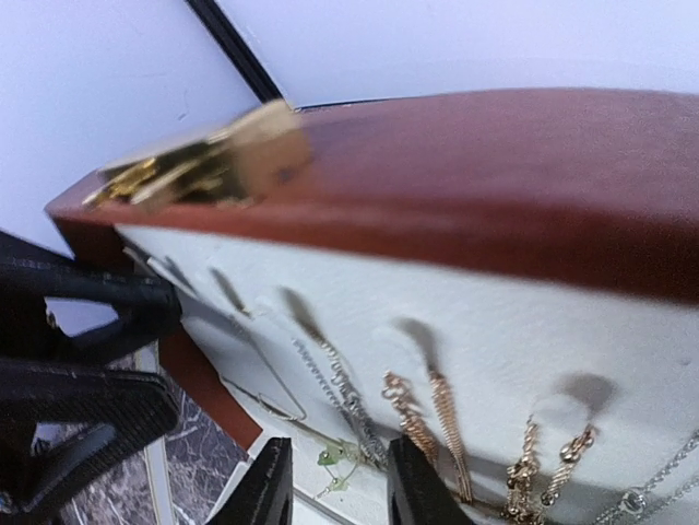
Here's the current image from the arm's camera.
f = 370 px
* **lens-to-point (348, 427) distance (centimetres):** 9.9
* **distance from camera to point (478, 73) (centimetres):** 38.6
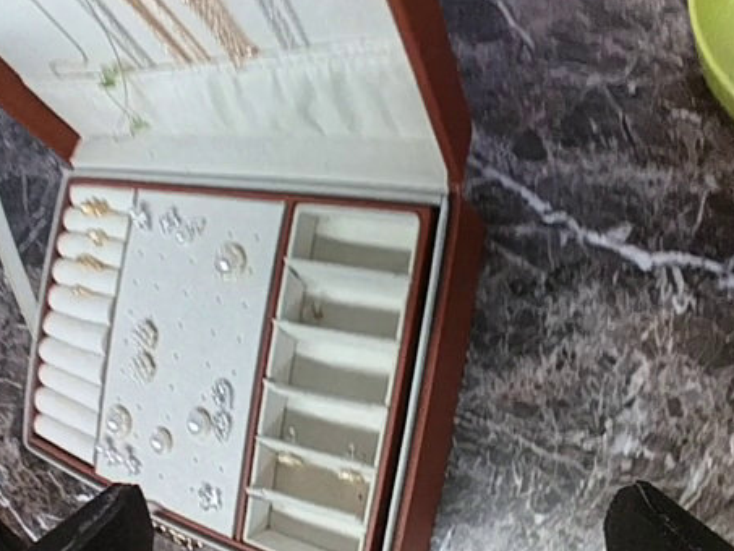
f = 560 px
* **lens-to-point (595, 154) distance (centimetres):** 24.4
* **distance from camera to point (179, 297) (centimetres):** 24.3
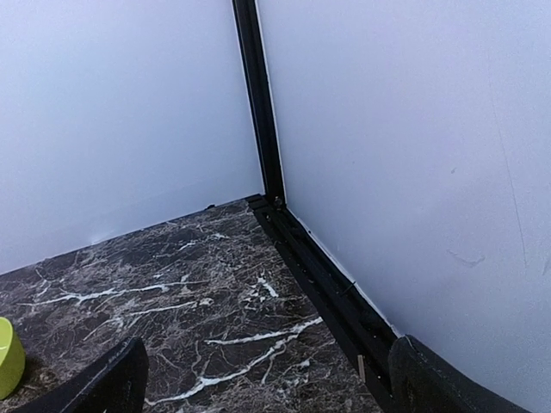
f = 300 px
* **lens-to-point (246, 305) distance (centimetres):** 30.5
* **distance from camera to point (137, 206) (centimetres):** 50.0
